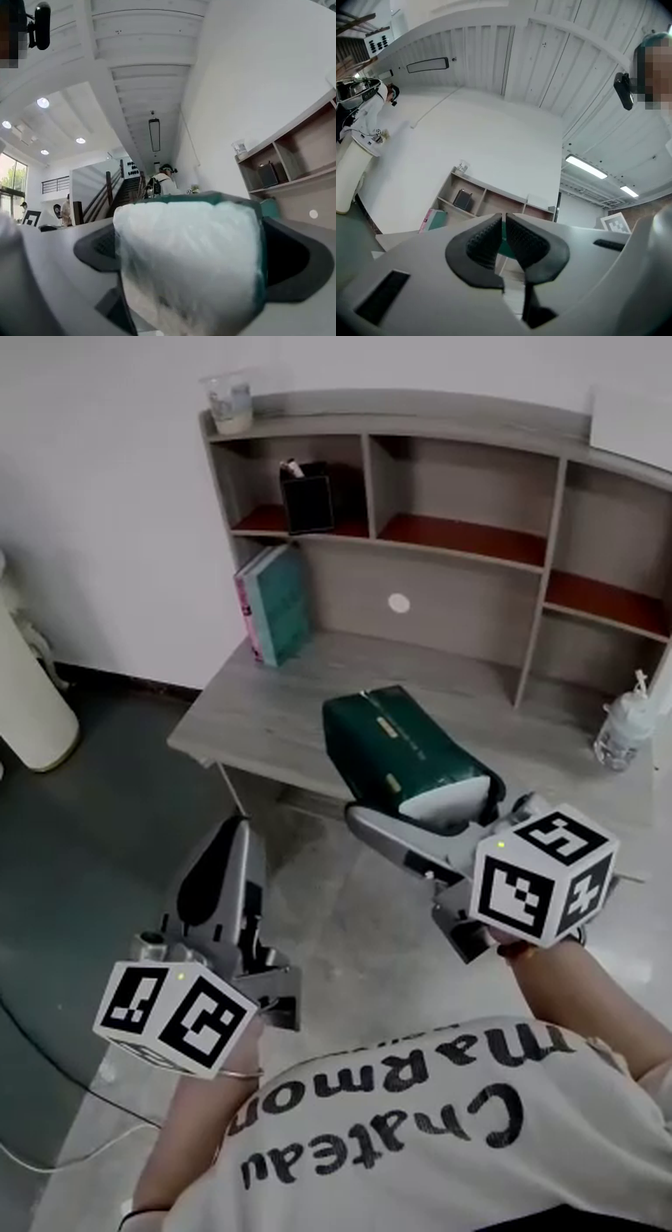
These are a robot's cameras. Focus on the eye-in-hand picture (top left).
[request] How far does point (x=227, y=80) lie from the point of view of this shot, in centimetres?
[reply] 73.4cm
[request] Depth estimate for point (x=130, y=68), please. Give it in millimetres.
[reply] 1327mm
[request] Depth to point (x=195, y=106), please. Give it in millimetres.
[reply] 1467mm
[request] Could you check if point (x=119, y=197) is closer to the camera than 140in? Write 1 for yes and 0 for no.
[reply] 0
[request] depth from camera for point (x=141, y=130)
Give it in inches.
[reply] 107.7in
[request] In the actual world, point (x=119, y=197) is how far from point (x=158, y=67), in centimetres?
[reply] 492.5cm
